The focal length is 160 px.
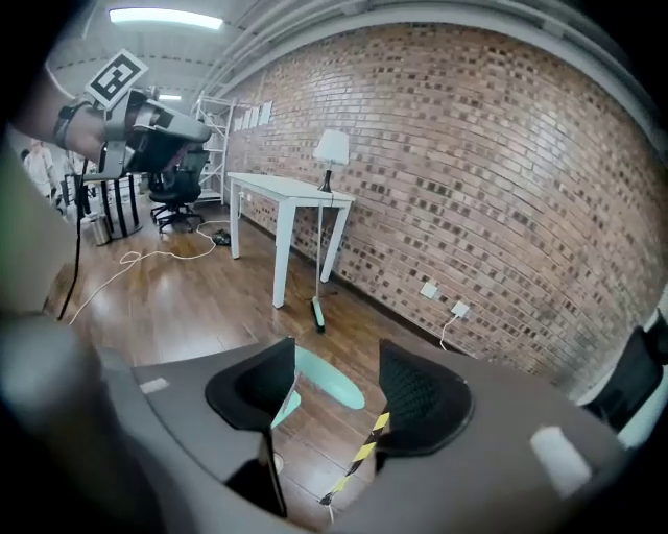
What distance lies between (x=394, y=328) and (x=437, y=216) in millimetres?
862

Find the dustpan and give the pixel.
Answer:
(329,379)

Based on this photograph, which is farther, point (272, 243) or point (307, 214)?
point (272, 243)

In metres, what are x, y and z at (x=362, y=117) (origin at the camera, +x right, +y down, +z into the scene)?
(0.185, -1.053, 0.886)

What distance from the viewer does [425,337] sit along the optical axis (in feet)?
3.513

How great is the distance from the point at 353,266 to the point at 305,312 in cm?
53.1

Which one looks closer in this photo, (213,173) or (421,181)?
(421,181)

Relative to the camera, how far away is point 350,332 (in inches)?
40.18

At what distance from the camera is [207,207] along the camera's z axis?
90.44 inches

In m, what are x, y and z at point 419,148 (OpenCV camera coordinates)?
(0.503, -0.704, 0.775)

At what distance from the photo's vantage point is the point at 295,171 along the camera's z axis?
4.485ft

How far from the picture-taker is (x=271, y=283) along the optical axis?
123.2 centimetres

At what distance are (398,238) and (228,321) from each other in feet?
4.017

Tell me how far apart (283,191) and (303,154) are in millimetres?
867

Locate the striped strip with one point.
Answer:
[360,454]

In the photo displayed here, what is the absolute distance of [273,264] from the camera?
1455 mm

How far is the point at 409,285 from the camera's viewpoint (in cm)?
106.4

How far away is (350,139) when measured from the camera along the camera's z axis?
995mm
